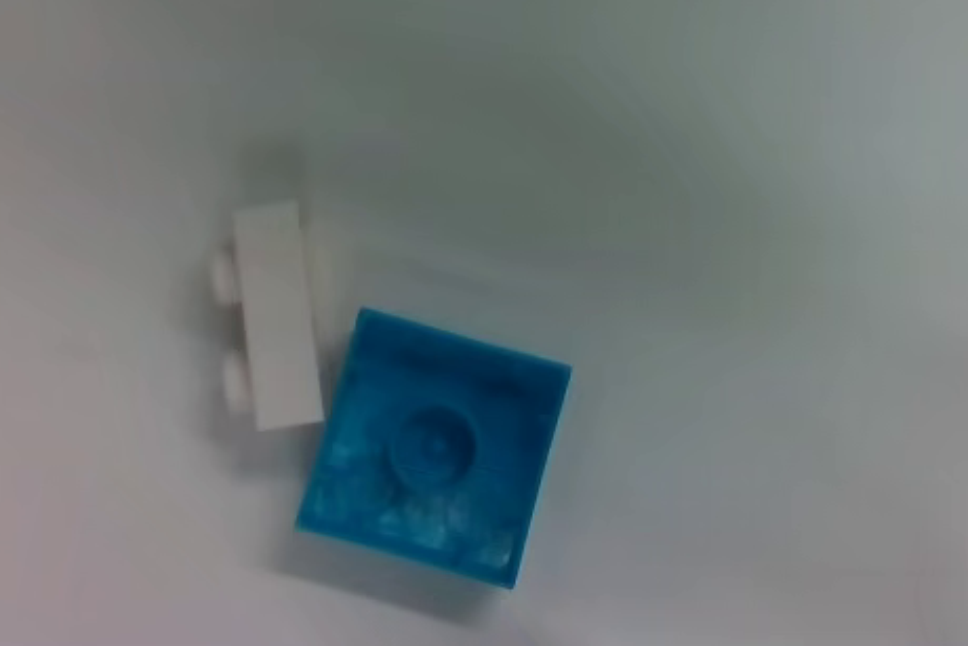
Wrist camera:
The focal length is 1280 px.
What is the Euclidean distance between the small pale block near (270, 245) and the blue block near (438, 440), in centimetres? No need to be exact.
4 centimetres
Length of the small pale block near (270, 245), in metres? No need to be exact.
0.03 metres
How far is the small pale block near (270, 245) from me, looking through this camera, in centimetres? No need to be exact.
18 centimetres
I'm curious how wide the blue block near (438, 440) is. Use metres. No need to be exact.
0.03 metres
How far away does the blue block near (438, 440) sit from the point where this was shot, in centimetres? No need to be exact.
18 centimetres
